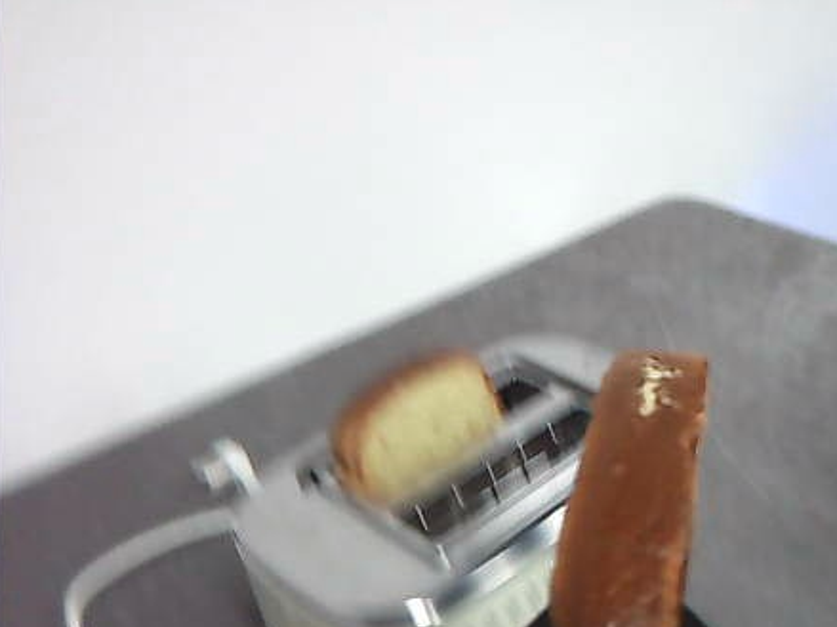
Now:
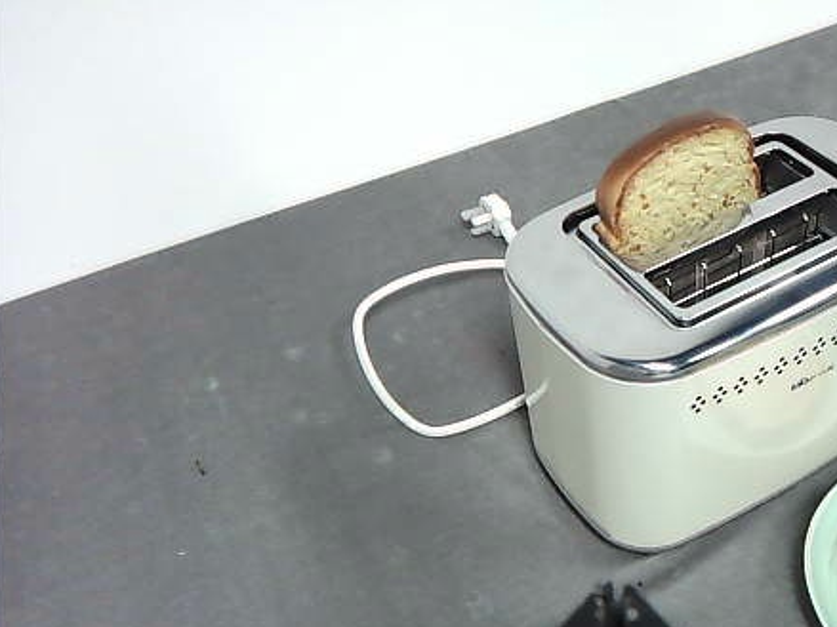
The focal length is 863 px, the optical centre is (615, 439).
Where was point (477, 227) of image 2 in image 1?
[213, 481]
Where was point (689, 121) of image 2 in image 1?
[419, 357]
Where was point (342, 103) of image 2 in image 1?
[44, 374]
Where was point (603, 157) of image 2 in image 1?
[349, 390]
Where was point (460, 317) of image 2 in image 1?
[202, 583]
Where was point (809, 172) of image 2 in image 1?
[546, 386]
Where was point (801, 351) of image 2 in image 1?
hidden
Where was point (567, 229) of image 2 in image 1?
[303, 479]
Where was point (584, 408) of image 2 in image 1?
out of view
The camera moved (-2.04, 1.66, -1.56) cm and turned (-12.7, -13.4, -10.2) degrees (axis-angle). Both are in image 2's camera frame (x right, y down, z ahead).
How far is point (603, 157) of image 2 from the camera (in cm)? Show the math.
Match in image 1: (349, 390)
Lens distortion: small
With the camera's turn undone = (349, 390) rotated by (12.7, 13.4, 10.2) degrees = (582, 170)
Parallax in x = 582 - 603 = -21 px
Pixels from centre = 582 - 615 = -33 px
Depth = (focal length * move right - pixels from centre * move ahead) / parallax = (863 * (-2.04) - (-33) * (-1.56)) / (-21) = (-1760.52 - 51.48) / (-21) = -1812 / (-21) = 86.3 cm
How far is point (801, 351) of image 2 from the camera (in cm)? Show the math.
Match in image 1: hidden, so can't triangulate
Depth by eye: about 46.4 cm
